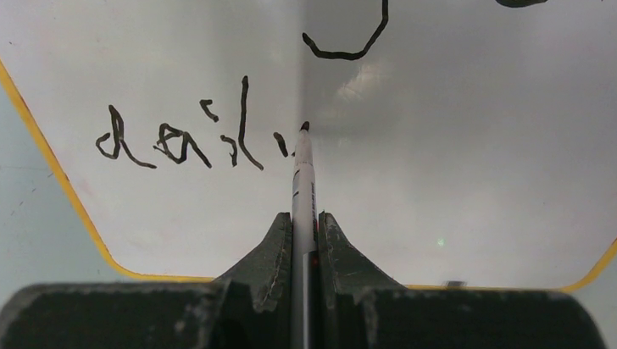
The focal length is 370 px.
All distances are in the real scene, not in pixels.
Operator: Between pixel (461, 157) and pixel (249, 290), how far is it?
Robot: 0.156 m
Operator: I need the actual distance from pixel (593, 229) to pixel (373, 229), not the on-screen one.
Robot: 0.137 m
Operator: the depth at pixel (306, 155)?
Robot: 0.170 m
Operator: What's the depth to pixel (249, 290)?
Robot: 0.074 m
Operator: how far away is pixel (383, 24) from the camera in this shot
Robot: 0.154 m
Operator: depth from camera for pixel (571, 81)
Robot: 0.165 m
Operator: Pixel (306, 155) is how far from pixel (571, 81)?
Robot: 0.126 m
